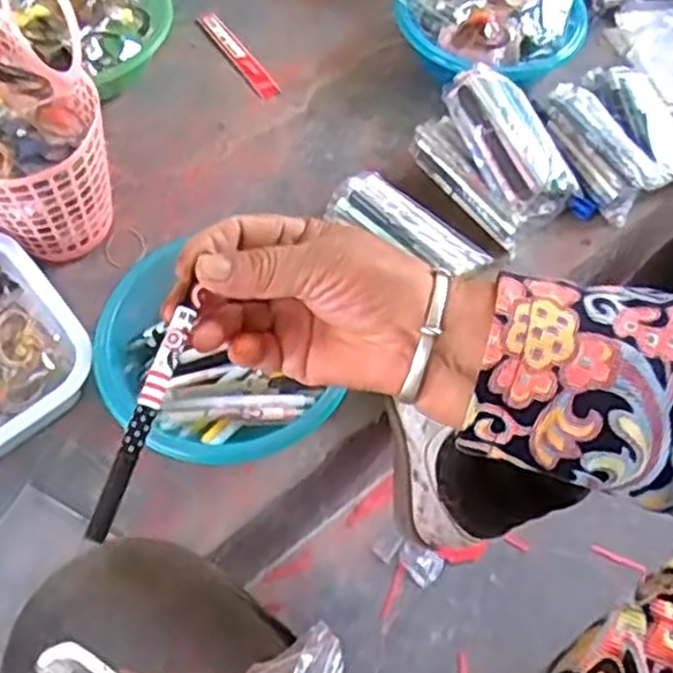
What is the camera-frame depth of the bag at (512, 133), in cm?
83.0
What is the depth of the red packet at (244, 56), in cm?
98.0
